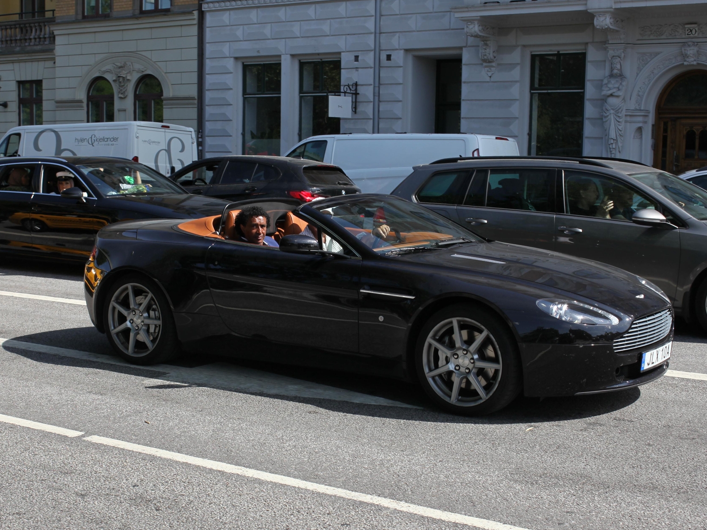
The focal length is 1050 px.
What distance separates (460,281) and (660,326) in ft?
4.39

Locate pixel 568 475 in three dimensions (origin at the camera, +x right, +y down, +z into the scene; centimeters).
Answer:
(110, 108, 534)

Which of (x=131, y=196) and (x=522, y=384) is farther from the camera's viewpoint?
(x=131, y=196)

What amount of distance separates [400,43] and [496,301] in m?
20.6

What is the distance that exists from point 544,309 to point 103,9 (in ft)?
93.9

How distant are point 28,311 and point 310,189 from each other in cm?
620

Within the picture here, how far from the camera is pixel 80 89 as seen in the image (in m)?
32.8

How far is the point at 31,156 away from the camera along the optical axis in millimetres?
15846

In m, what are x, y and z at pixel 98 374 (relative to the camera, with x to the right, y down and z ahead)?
(-1.90, 0.81, 7.77)

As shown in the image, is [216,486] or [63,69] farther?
[63,69]

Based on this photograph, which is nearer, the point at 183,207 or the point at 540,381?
the point at 540,381

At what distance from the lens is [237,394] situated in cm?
715

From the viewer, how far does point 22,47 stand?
3491cm

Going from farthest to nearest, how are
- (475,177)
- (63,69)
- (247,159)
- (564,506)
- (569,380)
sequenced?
(63,69)
(247,159)
(475,177)
(569,380)
(564,506)

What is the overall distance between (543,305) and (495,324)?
0.32 meters

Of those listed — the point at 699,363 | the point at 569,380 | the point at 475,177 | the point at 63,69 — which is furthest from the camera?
the point at 63,69

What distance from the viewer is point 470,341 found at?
6.51m

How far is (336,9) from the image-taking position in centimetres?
2718

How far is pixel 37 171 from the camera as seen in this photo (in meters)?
14.3

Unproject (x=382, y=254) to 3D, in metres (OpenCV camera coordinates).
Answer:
(0.19, -0.07, 7.01)

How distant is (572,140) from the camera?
24324 mm

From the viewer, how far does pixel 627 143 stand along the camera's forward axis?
915 inches

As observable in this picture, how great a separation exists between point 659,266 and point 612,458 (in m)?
4.54
